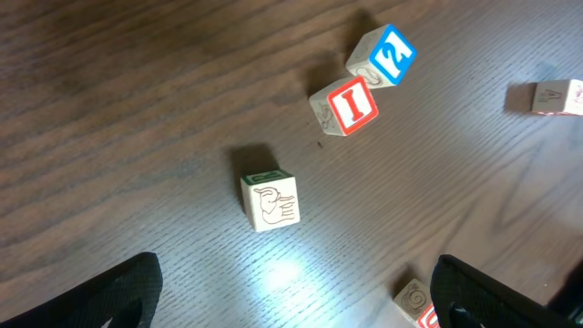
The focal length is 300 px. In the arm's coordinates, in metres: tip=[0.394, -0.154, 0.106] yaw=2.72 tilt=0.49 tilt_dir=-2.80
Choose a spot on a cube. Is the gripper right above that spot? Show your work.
Cube: pixel (383, 55)
Going straight down, the gripper lands at: (230, 193)
Offset right in the picture ≈ 0.095 m
Offset up in the picture ≈ 0.093 m
Picture right, in the arm's axes = (cos(yaw), sin(yaw)) = (cos(2.72), sin(2.72)) = (-0.912, 0.409)
Picture up, in the arm's axes = (-sin(yaw), cos(yaw)) = (-0.409, -0.912)
Move = offset right · picture right + offset up · picture up = 0.095 · (-0.912, 0.409) + 0.093 · (-0.409, -0.912) = (-0.125, -0.046) m
Goal = tip + move = (0.394, -0.154) + (-0.125, -0.046) = (0.269, -0.200) m
Length of the move = √((-0.125)² + (-0.046)²) = 0.133 m
Lined up (within 0.02 m)? 0.133 ≥ 0.02, so no
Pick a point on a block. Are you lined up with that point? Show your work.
Block: pixel (270, 191)
Going straight down, the gripper lands at: (230, 193)
Offset right in the picture ≈ 0.019 m
Offset up in the picture ≈ 0.006 m
Picture right, in the arm's axes = (cos(yaw), sin(yaw)) = (cos(2.72), sin(2.72)) = (-0.912, 0.409)
Picture up, in the arm's axes = (-sin(yaw), cos(yaw)) = (-0.409, -0.912)
Move = offset right · picture right + offset up · picture up = 0.019 · (-0.912, 0.409) + 0.006 · (-0.409, -0.912) = (-0.020, 0.002) m
Goal = tip + move = (0.394, -0.154) + (-0.020, 0.002) = (0.374, -0.152) m
Length of the move = √((-0.020)² + 0.002²) = 0.02010 m
Lined up (within 0.02 m)? 0.02010 ≥ 0.02, so no
